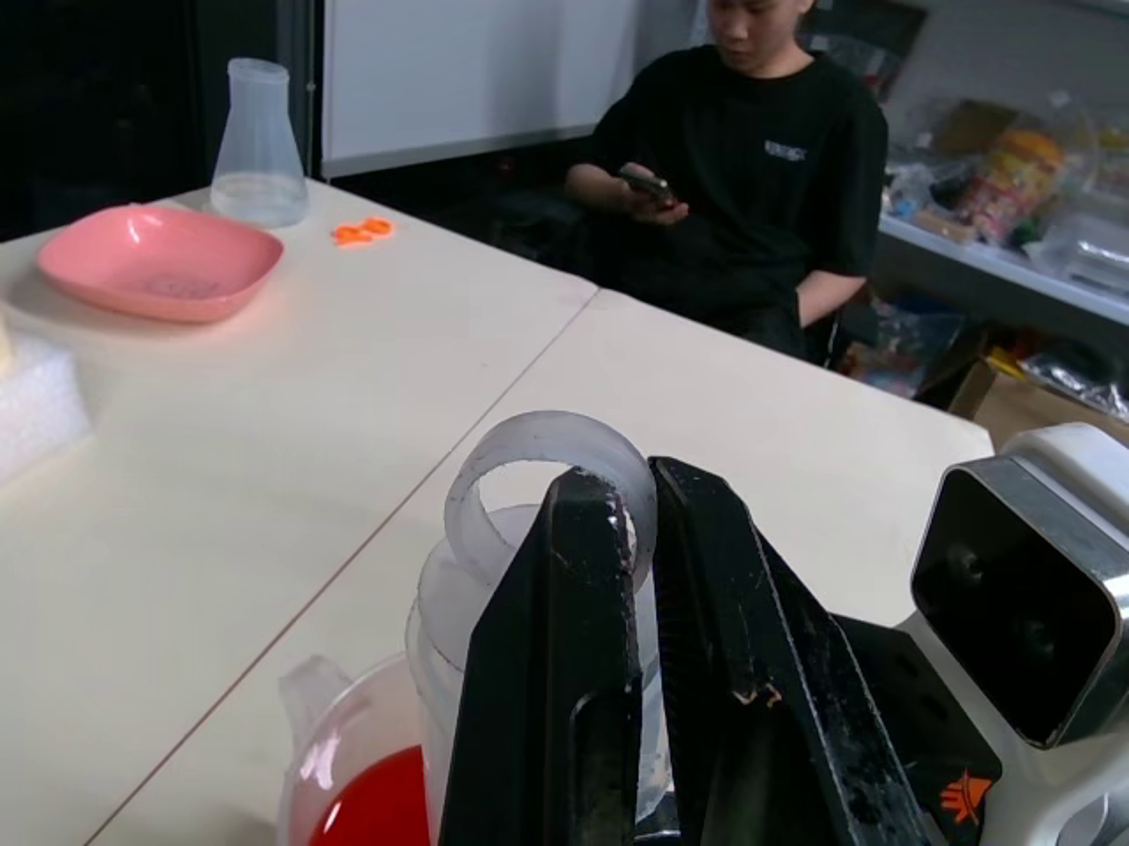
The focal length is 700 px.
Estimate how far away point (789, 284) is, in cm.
113.9
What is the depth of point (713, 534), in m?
0.08
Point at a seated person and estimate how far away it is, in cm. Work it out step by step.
Pixel: (752, 159)
Edge pixels: (608, 107), (878, 206)
Apparent span = √((878 - 608)² + (206 - 107)²) = 288 px
True span ≈ 49.7 cm
Depth = focal length × true span / apparent span = 700 × 49.7 / 288 = 120.8 cm
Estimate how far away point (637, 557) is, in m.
0.09
